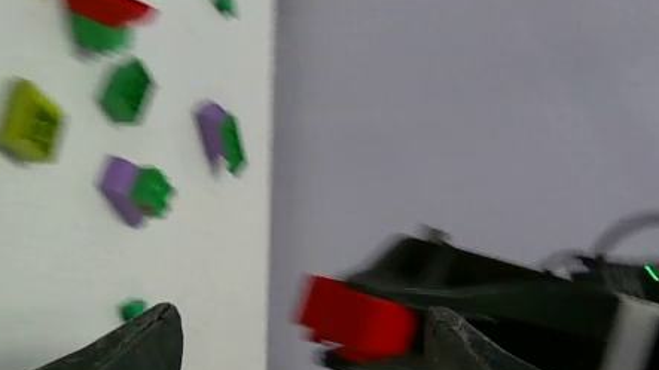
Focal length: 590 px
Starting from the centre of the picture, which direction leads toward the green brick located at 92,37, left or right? Left.
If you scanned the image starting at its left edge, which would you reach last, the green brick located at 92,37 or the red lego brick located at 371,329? The red lego brick.
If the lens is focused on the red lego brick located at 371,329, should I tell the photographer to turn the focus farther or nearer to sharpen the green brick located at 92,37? Farther.
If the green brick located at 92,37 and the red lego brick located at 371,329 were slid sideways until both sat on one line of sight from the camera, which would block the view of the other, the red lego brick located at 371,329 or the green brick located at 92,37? The red lego brick.
